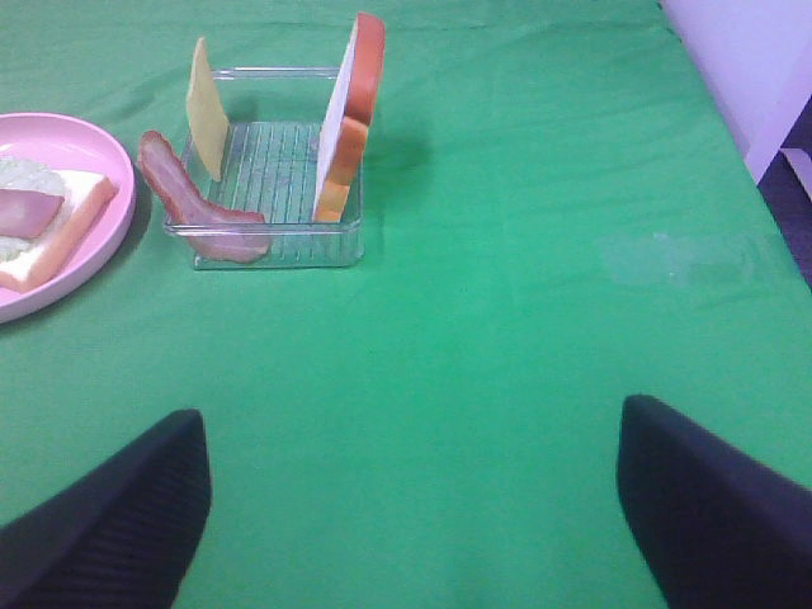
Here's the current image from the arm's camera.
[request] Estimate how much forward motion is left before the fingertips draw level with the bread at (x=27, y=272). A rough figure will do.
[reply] The approach depth from the fingertips to the bread at (x=27, y=272) is about 30 centimeters.
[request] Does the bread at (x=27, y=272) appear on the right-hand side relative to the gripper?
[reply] Nope.
